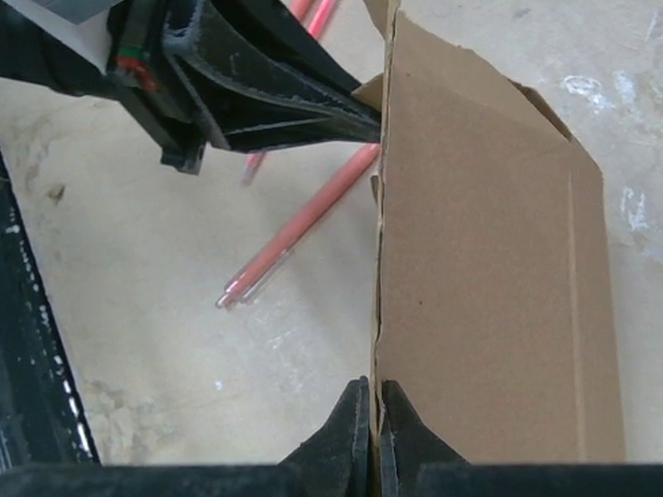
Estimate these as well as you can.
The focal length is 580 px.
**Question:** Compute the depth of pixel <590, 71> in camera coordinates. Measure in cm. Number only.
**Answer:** 32.5

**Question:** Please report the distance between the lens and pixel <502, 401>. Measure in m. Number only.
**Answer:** 0.158

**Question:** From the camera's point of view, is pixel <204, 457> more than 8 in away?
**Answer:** Yes.

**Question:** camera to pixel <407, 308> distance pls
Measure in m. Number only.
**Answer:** 0.148

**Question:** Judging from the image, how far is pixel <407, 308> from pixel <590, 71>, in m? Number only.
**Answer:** 0.248

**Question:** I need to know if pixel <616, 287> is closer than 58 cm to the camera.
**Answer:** Yes.

